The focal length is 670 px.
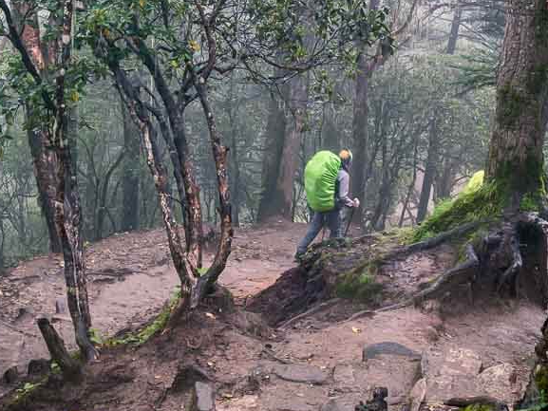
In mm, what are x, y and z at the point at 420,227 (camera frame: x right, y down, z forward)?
(2024, 298, 9446)

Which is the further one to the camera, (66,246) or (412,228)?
(412,228)

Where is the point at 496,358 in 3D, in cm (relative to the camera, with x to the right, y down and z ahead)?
(222, 153, 690)

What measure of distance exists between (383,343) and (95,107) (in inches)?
581

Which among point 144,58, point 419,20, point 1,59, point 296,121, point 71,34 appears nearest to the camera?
point 71,34

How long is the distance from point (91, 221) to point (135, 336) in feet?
48.1

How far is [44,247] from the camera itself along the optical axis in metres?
22.3

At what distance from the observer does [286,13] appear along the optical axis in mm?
8231

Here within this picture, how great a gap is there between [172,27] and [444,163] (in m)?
16.8

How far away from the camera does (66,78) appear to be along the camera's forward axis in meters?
6.10

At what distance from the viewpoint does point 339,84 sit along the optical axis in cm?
2100

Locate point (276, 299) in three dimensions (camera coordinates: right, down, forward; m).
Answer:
(0.03, 1.32, 9.51)

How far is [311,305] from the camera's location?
886 centimetres

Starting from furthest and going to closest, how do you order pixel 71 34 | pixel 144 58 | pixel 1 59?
pixel 1 59
pixel 144 58
pixel 71 34

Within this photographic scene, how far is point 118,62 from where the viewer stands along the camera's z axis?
7.11m

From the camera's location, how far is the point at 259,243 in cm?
1625

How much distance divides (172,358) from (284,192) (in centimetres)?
1233

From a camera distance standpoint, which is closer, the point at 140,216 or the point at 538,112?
the point at 538,112

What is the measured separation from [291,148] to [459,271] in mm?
11204

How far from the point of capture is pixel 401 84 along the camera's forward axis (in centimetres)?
2022

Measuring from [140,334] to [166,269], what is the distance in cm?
608

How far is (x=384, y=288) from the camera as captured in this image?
841cm
